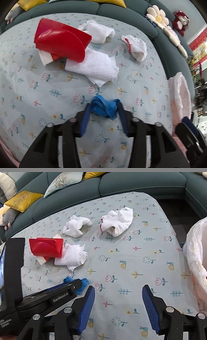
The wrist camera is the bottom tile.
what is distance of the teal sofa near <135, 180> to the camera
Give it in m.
The camera is 0.646 m from the teal sofa near <135, 180>.
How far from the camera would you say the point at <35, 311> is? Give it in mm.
91 mm, roughly.
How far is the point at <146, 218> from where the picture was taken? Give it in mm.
That's 284 mm.
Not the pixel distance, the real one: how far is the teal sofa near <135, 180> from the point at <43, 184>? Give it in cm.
Just about 122.1 cm.
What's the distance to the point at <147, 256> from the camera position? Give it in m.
About 0.220 m from the camera.
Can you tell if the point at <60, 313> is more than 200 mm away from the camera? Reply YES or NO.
NO
